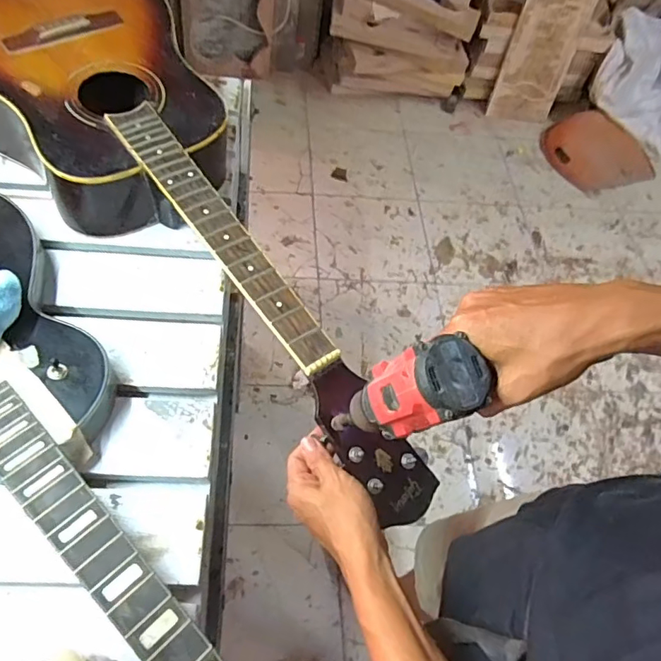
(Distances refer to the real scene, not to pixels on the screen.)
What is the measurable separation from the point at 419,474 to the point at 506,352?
0.212 meters

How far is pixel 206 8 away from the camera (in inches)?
80.98

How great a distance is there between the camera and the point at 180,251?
2.239ft

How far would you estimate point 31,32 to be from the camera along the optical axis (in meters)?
0.676

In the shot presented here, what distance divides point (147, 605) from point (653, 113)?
259.3 cm

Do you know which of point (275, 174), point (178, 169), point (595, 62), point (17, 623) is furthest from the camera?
point (595, 62)

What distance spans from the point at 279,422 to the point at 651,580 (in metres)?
1.168

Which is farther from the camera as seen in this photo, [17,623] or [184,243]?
[184,243]

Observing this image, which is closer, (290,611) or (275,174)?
(290,611)

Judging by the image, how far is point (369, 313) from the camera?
1.667 meters

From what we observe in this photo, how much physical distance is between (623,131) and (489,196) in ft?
2.028

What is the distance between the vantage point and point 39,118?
2.005 ft

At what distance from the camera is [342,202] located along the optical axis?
190.6cm

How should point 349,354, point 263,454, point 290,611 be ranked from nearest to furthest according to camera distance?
1. point 290,611
2. point 263,454
3. point 349,354

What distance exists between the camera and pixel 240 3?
2.039 m

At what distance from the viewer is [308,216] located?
1.841m

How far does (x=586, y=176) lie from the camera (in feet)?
7.079

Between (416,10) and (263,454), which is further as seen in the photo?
(416,10)

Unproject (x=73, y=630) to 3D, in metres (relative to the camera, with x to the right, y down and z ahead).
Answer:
(-0.231, 0.270, 0.433)

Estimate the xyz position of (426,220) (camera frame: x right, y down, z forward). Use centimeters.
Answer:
(33.3, -38.3, 192.6)

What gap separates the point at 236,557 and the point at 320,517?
0.859 meters

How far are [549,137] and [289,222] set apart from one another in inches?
44.89

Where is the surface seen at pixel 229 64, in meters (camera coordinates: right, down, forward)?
(-0.419, -1.075, 2.190)
